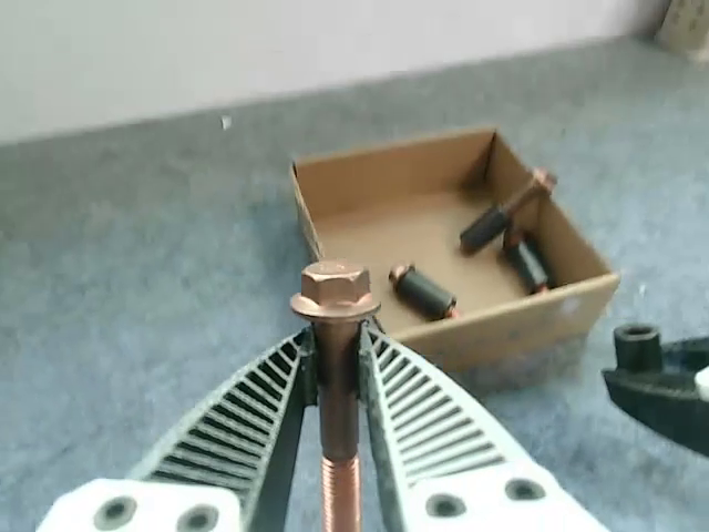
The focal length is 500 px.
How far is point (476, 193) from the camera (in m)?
0.378
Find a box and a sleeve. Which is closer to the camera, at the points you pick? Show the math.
Box: pixel (521, 316), depth ≈ 25.2 cm
Sleeve: pixel (637, 343), depth ≈ 20.6 cm
Compare the depths: 20.6 < 25.2
Answer: sleeve
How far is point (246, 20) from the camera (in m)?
0.411
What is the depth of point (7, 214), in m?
0.371
